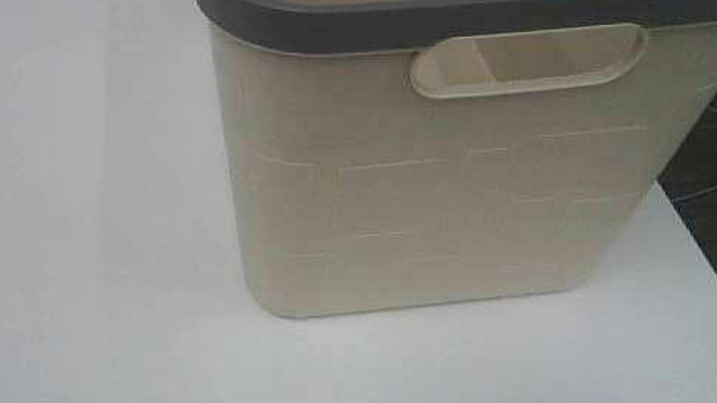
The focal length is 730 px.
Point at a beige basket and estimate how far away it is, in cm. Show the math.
Location: (437, 163)
Edges: (225, 137), (685, 137)
Span in pixels = 685 - 225 = 460 px
Physical span ≈ 21.5 cm
Distance = focal length × physical span / span in pixels = 730 × 21.5 / 460 = 34.1 cm
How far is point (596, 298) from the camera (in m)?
0.441
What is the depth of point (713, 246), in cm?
155.8
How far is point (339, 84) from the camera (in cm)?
27.7
